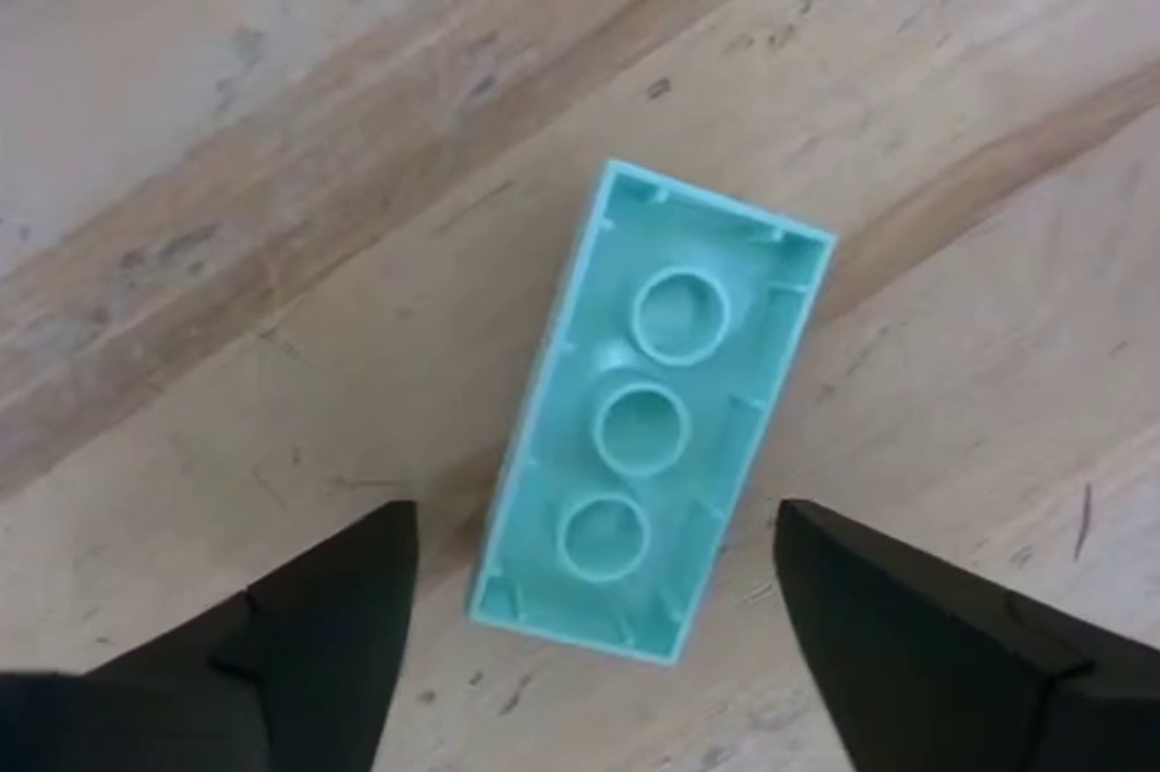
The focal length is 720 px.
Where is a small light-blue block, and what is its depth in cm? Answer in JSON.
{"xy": [697, 268], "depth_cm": 9.2}
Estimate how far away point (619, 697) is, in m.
0.118
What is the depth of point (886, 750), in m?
0.078
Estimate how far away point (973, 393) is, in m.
0.114
